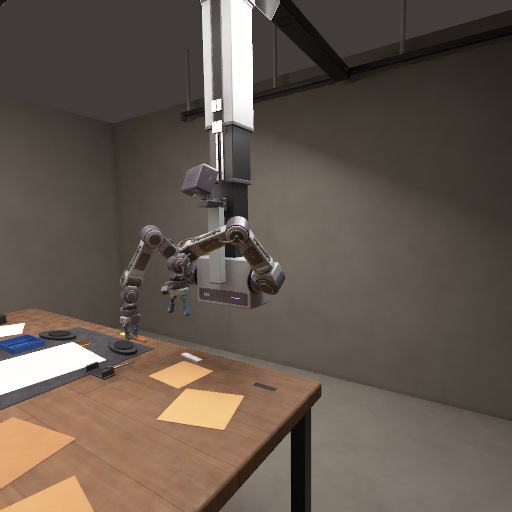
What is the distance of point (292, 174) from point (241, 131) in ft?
5.23

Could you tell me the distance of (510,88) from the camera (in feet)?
6.86

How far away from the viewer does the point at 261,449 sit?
908 mm

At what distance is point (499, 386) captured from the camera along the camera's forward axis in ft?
7.42

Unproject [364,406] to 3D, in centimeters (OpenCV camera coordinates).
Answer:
(78.5, 108.9, 244.7)

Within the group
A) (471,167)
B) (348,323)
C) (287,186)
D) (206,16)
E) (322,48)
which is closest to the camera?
(206,16)

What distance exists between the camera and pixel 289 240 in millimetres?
3026

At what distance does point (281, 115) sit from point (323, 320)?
1.82m

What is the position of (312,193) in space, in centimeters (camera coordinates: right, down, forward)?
(47.9, -52.9, 286.6)

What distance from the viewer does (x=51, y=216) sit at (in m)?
3.67

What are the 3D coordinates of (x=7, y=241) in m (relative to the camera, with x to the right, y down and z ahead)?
(-2.453, -0.143, 3.339)

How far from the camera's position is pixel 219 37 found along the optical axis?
134.7cm

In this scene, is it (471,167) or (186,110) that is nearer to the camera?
(471,167)

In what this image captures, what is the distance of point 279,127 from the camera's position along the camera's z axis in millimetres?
2980

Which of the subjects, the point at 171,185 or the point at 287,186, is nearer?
the point at 287,186

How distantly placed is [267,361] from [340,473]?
151.1 cm

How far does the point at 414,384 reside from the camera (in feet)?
8.38

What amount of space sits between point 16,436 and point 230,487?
638 millimetres

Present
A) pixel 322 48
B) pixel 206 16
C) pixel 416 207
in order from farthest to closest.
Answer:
pixel 416 207, pixel 322 48, pixel 206 16

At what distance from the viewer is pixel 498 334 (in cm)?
223.8

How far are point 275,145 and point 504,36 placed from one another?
5.536 feet

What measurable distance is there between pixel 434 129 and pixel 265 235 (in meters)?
1.56

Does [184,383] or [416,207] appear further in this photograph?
[416,207]
